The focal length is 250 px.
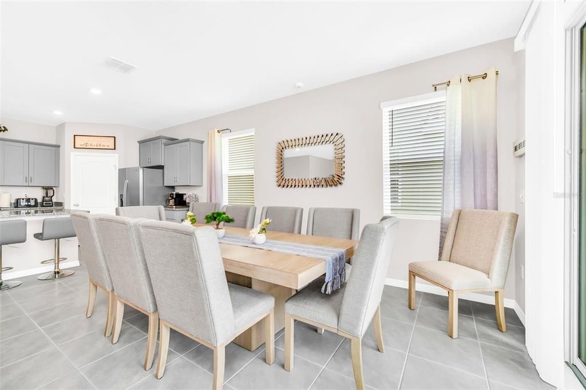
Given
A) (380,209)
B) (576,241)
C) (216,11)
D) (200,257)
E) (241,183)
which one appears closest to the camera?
(200,257)

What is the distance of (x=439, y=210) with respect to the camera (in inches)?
111

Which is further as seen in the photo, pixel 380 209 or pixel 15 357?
pixel 380 209

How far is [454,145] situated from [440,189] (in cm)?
50

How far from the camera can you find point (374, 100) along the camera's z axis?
314cm

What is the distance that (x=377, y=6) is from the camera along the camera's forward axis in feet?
6.61

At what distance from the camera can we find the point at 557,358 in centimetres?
143

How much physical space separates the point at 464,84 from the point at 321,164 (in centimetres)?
178

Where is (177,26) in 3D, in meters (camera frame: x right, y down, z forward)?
(-1.02, -1.49, 2.25)

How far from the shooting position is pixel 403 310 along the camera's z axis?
242 centimetres

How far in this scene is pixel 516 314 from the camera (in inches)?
91.6

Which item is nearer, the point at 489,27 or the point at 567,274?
the point at 567,274

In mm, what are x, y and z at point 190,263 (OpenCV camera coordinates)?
(-473, 319, 1179)

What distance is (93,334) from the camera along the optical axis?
2.02 meters

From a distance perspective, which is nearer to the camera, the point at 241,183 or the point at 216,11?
the point at 216,11

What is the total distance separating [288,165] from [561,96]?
284 cm

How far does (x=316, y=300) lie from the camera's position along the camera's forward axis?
5.22ft

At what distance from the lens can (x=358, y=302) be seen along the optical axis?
135 centimetres

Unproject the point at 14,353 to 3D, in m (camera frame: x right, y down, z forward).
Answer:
(-1.98, 1.12, 1.81)

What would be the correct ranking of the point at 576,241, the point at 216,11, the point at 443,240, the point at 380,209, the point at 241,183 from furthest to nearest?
the point at 241,183, the point at 380,209, the point at 443,240, the point at 216,11, the point at 576,241

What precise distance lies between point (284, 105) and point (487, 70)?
2483 millimetres

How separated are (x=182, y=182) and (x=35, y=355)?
3.49 meters

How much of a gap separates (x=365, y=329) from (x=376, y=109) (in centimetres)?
257
